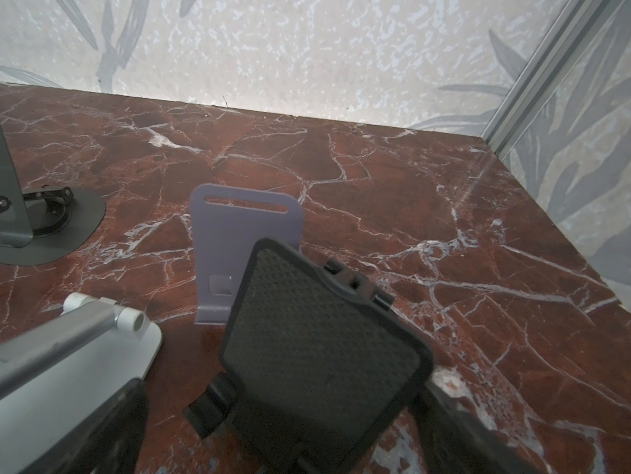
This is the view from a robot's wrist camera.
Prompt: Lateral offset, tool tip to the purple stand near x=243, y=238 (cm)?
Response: 1.6cm left.

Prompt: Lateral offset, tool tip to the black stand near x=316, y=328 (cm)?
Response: 1.6cm right.

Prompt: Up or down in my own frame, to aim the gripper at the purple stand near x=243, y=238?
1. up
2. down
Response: 1

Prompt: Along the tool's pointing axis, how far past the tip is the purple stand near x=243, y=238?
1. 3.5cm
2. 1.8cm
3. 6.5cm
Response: 3

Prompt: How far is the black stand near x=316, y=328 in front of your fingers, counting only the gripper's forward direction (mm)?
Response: 9mm.

